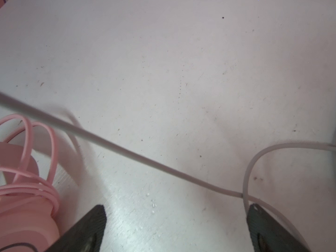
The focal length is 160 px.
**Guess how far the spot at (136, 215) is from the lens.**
16.7 centimeters

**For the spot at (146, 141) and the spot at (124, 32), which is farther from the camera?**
the spot at (124, 32)

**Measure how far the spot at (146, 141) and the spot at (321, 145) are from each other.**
17.1 centimeters

